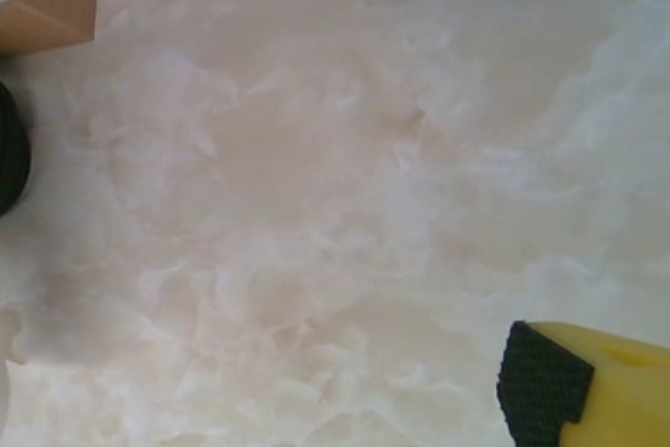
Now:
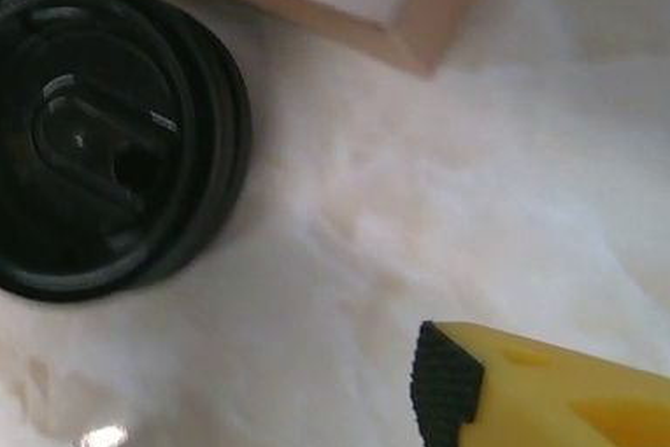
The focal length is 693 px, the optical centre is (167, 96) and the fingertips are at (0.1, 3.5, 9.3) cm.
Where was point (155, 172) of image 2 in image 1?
out of view
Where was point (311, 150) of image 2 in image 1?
[58, 106]
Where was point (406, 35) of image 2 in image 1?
[35, 6]
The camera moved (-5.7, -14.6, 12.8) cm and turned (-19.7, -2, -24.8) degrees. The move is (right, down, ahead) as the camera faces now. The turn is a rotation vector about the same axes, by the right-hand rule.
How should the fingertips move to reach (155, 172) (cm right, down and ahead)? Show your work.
Match in image 1: out of view, so can't triangulate
Estimated depth ≈ 18.5 cm
Right of the camera = (x − centre x) × depth / focal length = (155 − 167) × 18.5 / 693 = -0.3 cm
Down from the camera = (y − centre y) × depth / focal length = (172 − 96) × 18.5 / 693 = 2.0 cm
Offset = (right, down, depth) − fingertips = (-0.3, 2.0, 18.5) − (0.1, 3.5, 9.3) = (-0.4, -1.5, 9.2) cm
Between the fingers? no
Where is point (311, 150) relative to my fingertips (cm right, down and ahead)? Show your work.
Match in image 1: (58, 106)
Lens distortion: small
Without the rotation = (58, 106) rotated by (19.7, 2, 24.8) degrees = (135, -178)
Parallax in y = -178 − 150 = -328 px
Pixels from centre = -178 − 96 = -274 px
Depth = (focal length × move down − pixels from centre × move ahead) / parallax = (693 × (-14.6) − (-274) × 12.8) / (-328) = (-10117.8 − (-3507.2)) / (-328) = -6610.6 / (-328) = 20.2 cm
Right of the camera = (x − centre x) × depth / focal length = (311 − 167) × 20.2 / 693 = 4.2 cm
Down from the camera = (y − centre y) × depth / focal length = (150 − 96) × 20.2 / 693 = 1.6 cm
Offset = (right, down, depth) − fingertips = (4.2, 1.6, 20.2) − (0.1, 3.5, 9.3) = (4.1, -1.9, 10.9) cm
Between the fingers? no
